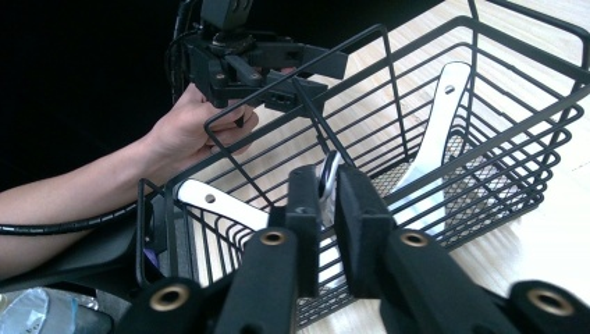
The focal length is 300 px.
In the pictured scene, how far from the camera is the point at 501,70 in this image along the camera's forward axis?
0.984ft

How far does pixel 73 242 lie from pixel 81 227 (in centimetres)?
3.4

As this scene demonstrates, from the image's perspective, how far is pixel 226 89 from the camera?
0.192 m

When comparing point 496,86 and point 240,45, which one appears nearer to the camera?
point 496,86

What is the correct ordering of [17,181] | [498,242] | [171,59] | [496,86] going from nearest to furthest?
1. [496,86]
2. [498,242]
3. [171,59]
4. [17,181]

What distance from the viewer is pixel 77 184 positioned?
289 mm

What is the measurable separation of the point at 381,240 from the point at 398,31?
39.9cm

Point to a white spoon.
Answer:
[327, 173]

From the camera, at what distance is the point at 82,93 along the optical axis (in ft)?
3.085

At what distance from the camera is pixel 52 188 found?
29.6cm

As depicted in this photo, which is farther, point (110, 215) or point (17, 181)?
point (17, 181)

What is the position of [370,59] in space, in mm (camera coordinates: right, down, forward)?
(97, -138, 387)

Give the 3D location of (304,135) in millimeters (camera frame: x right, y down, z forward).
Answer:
(11, -36, 351)

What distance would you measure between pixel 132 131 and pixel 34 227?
2.912 feet

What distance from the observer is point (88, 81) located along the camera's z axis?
0.918 m

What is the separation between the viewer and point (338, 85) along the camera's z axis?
0.182m

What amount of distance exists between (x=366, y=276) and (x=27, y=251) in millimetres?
364

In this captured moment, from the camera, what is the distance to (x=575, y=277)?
0.187 m
